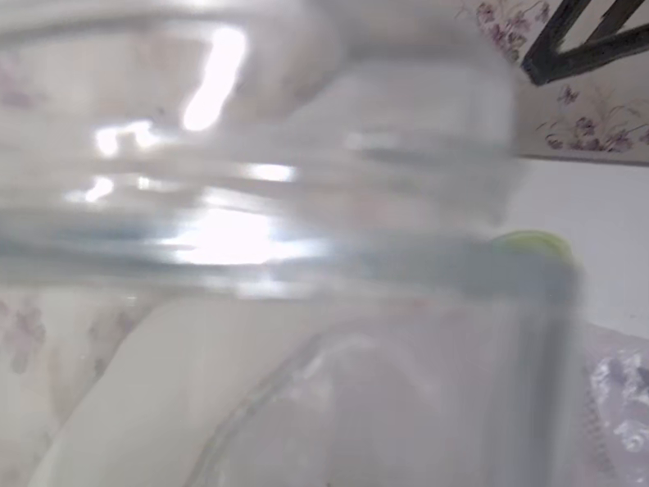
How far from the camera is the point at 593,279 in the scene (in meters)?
0.647

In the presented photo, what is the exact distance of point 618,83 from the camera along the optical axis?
825mm

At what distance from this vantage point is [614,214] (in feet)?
2.328

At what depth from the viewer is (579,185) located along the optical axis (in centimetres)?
75.6

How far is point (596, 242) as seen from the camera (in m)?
0.685
